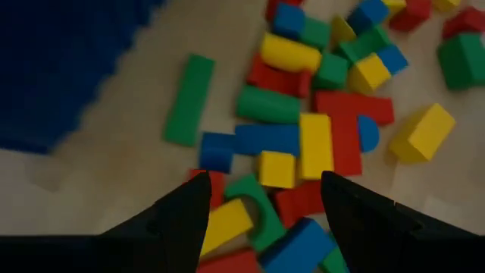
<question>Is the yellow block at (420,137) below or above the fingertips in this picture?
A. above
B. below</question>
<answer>A</answer>
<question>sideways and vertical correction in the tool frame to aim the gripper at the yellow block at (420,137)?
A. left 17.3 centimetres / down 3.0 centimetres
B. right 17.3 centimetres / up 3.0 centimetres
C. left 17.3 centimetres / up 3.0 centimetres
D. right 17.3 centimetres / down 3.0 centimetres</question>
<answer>D</answer>
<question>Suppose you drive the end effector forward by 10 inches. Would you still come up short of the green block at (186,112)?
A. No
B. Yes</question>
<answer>A</answer>
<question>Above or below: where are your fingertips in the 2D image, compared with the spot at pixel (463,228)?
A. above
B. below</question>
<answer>A</answer>
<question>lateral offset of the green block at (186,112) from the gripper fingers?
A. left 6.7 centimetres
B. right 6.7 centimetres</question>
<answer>A</answer>
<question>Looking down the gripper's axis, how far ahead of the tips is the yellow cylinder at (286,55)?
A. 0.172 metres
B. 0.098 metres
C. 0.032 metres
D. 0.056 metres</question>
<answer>A</answer>
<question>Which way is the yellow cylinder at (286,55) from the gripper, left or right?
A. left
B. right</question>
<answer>B</answer>
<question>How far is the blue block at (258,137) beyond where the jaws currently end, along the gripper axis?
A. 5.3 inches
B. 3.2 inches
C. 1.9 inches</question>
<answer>A</answer>
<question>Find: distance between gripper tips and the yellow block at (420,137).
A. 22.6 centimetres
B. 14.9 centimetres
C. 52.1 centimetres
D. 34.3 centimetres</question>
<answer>A</answer>
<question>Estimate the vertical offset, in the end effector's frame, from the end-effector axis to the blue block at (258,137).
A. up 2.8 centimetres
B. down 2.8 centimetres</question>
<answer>B</answer>
